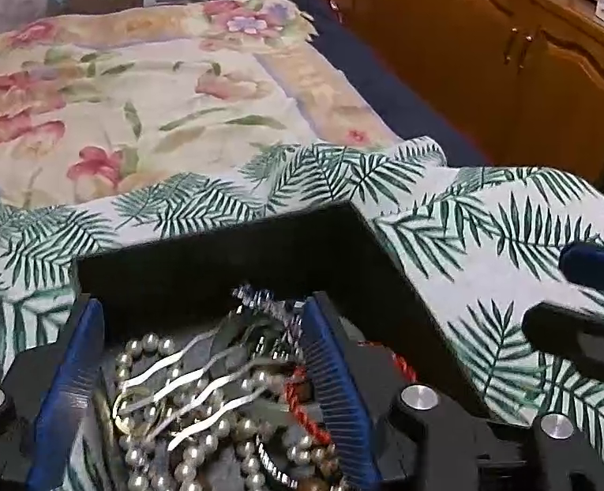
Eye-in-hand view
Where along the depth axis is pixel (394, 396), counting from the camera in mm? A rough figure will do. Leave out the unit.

88

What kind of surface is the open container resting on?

A white cloth with green leaf prints

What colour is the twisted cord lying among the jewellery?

The twisted cord is red.

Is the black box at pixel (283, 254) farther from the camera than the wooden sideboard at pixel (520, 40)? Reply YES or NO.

NO.

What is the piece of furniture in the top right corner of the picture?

It is a wooden cabinet with panelled doors and metal handles.

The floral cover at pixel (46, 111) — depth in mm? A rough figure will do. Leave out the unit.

802

